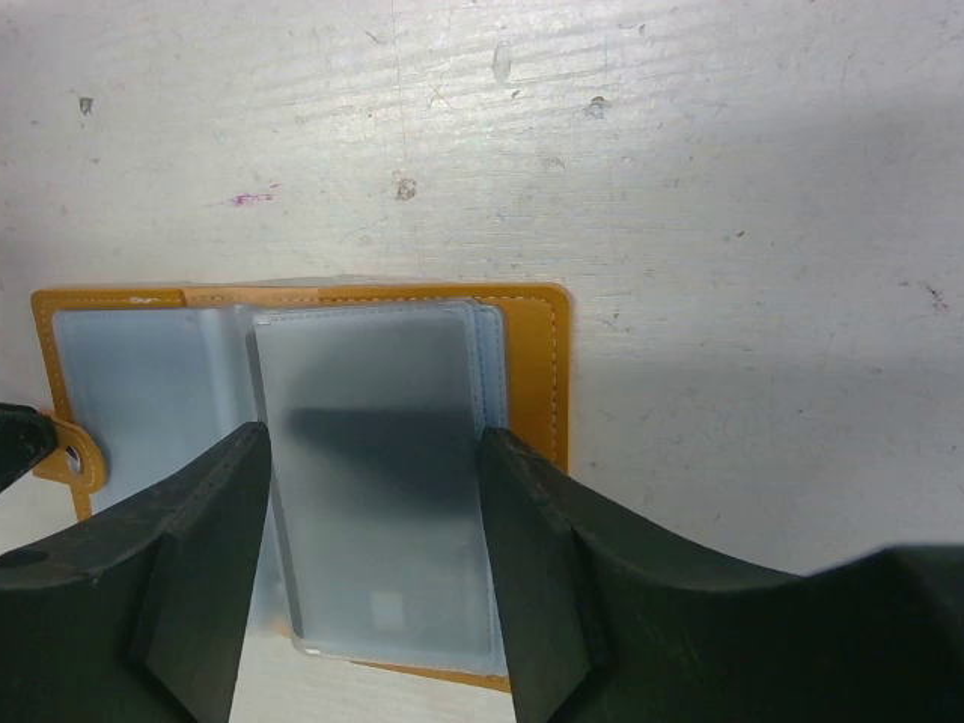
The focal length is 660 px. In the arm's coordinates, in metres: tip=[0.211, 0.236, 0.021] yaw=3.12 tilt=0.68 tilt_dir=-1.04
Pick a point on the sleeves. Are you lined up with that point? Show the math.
Sleeves: pixel (362, 395)
Going straight down, the gripper lands at: (389, 423)
Error right in the image ≈ -0.007 m
Error up in the image ≈ 0.006 m
Image right, in the arm's axes = (cos(yaw), sin(yaw)) = (cos(3.12), sin(3.12)) = (-1.000, 0.022)
Image up, in the arm's axes = (-sin(yaw), cos(yaw)) = (-0.022, -1.000)
Move = error right × image right + error up × image up = -0.007 × (-1.000, 0.022) + 0.006 × (-0.022, -1.000) = (0.007, -0.006) m
Target = tip + move = (0.211, 0.236) + (0.007, -0.006) = (0.218, 0.230) m
Length of the move = √(0.007² + (-0.006)²) = 0.009 m
Lined up (within 0.02 m)? 0.009 < 0.02, so yes
